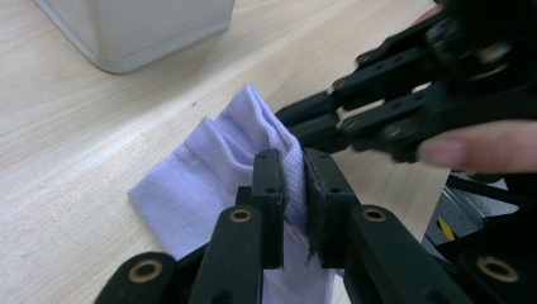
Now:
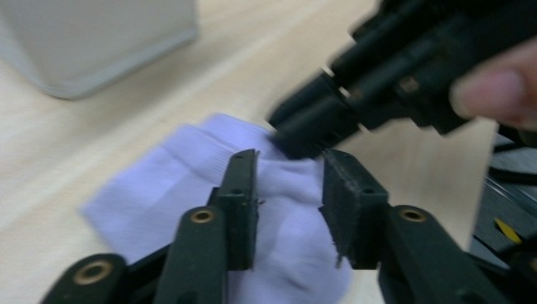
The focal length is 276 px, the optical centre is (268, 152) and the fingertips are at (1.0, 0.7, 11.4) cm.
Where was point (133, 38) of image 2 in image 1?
[180, 26]
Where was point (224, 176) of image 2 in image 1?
[253, 175]
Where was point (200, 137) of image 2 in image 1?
[218, 133]
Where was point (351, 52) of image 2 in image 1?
[354, 78]
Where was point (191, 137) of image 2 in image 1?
[211, 132]
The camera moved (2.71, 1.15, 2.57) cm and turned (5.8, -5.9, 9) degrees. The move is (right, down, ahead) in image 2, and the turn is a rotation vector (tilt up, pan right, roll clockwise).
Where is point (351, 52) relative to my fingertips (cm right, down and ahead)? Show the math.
In image 1: (354, 78)
Lens distortion: small
Without the rotation = (354, 78) rotated by (-5.8, 5.9, -9) degrees = (373, 90)
Shift in y = 90 - 52 = 38 px
Pixels from centre = 90 - 152 = -62 px
Depth = (focal length * move down - pixels from centre * move ahead) / shift = (276 * 1.15 - (-62) * 2.57) / 38 = (317.4 - (-159.34)) / 38 = 476.74 / 38 = 12.5 cm
Right of the camera = (x - centre x) * depth / focal length = (351 - 268) * 12.5 / 276 = 3.8 cm
Down from the camera = (y - centre y) * depth / focal length = (52 - 152) * 12.5 / 276 = -4.5 cm
Offset = (right, down, depth) - fingertips = (3.8, -4.5, 12.5) - (1.0, 0.7, 11.4) = (2.8, -5.2, 1.1) cm
Between the fingers? no
